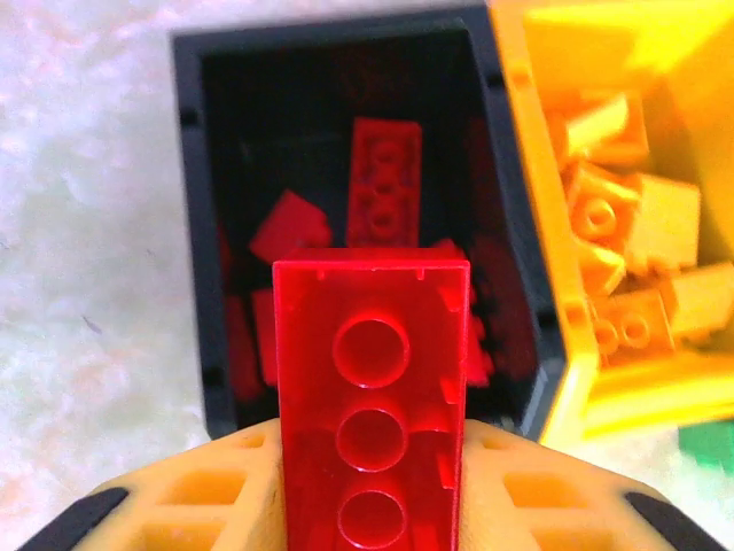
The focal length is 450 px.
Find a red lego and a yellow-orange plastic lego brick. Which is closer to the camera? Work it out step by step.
Red lego: at (371, 320), depth ≈ 7.4 cm
Yellow-orange plastic lego brick: at (631, 321), depth ≈ 20.9 cm
Comparison: 7.4 < 20.9
Closer to the camera: red lego
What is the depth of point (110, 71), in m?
0.241
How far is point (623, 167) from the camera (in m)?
0.230
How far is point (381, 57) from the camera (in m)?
0.180
